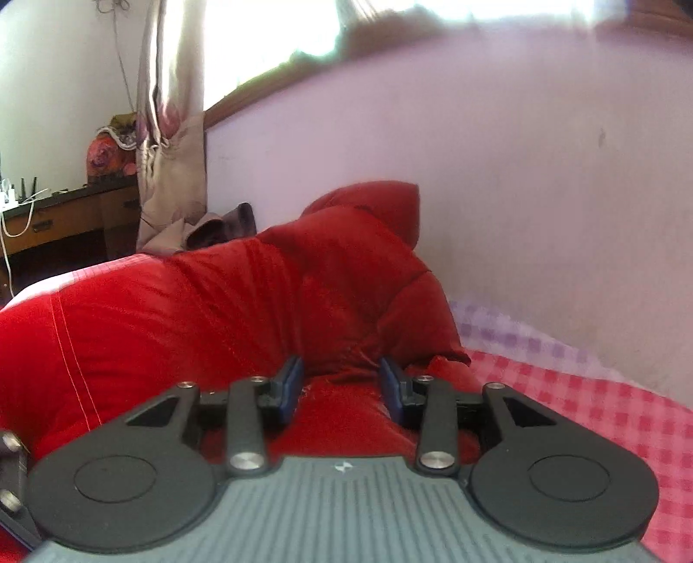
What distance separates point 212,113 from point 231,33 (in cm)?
31.5

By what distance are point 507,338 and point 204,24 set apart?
111.7cm

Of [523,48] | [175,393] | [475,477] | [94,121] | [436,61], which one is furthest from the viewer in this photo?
[94,121]

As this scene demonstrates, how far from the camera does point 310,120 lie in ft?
1.668

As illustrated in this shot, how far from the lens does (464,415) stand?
0.270 ft

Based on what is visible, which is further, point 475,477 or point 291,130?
point 291,130

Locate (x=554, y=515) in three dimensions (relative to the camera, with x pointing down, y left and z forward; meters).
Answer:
(0.037, -0.034, 0.034)

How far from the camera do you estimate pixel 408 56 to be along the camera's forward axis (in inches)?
13.59

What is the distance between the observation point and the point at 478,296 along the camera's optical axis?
353 mm

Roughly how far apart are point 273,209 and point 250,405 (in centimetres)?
61.1

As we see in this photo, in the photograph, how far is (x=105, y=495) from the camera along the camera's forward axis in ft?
0.116

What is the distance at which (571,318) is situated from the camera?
0.898ft

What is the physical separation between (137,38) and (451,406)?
214.4 cm

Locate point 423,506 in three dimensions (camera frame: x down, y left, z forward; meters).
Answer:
(0.037, -0.014, 0.043)

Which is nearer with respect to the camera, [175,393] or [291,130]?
[175,393]

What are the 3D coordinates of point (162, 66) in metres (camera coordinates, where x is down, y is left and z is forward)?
(-0.678, 0.558, 0.738)

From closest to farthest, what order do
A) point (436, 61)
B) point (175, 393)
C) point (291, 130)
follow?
point (175, 393) → point (436, 61) → point (291, 130)

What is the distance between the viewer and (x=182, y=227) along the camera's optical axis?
0.817m

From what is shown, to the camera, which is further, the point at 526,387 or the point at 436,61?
the point at 436,61

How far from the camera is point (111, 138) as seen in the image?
1.014 metres

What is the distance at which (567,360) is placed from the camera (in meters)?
0.258

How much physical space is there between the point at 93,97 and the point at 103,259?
40.73 inches

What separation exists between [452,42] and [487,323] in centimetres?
33.7
